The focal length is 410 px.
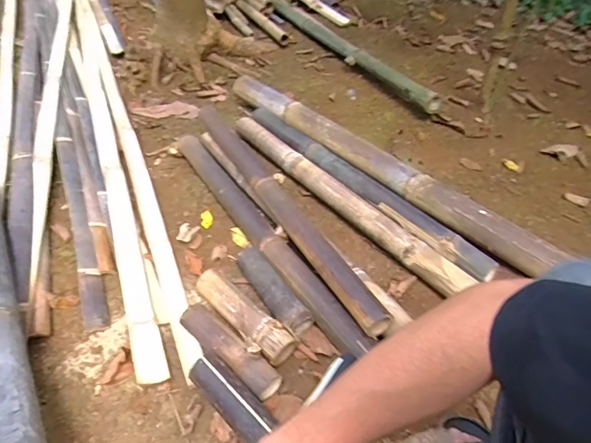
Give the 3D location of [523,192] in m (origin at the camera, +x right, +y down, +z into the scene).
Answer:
(0.662, -0.086, 1.200)

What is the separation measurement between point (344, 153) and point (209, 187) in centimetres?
41.3

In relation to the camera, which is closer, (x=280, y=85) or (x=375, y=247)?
(x=375, y=247)

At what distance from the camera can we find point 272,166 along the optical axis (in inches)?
52.59

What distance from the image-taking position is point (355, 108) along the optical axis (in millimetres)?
1551

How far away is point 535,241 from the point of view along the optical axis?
930 mm

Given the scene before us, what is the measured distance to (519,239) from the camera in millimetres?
952

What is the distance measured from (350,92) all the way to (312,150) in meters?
0.52

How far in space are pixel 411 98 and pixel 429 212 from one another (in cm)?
58.8

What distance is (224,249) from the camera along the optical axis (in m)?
1.05

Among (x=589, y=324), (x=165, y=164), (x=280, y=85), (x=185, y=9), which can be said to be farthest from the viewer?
(x=280, y=85)

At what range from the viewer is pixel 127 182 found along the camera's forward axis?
46.49 inches

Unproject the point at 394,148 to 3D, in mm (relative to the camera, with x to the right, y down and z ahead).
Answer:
(328, -242, 1365)

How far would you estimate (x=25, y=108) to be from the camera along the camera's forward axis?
4.423ft

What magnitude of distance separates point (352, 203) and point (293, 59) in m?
1.08

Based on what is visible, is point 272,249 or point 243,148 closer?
point 272,249

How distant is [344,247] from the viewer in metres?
1.08

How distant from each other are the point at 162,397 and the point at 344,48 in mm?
1623

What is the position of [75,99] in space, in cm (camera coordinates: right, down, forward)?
(-77.6, -43.1, 145.6)

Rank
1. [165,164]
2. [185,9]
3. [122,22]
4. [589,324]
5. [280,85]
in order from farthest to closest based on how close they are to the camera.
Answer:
[122,22] → [280,85] → [185,9] → [165,164] → [589,324]

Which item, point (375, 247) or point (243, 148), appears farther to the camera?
point (243, 148)

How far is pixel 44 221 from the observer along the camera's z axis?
990 millimetres

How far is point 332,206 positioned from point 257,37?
132.7 cm
